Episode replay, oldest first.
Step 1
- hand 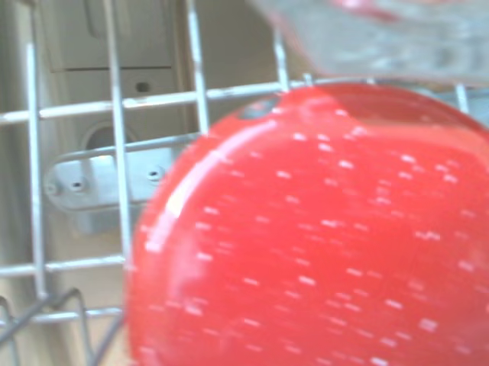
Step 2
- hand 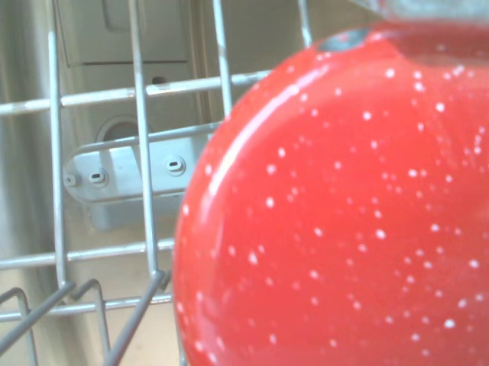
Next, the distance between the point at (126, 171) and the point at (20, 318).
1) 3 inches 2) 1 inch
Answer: 1
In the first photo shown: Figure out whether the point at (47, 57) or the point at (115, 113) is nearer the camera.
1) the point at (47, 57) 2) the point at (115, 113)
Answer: 2
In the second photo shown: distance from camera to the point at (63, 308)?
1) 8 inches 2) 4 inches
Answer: 1
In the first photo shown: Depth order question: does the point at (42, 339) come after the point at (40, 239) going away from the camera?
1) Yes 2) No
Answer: 1
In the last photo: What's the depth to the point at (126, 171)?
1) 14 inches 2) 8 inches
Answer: 2
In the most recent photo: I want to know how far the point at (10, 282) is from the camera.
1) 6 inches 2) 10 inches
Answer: 2
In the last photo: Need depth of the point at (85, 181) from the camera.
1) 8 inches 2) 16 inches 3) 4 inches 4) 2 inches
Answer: 1
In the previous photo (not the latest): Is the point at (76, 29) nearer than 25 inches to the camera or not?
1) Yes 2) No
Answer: 1
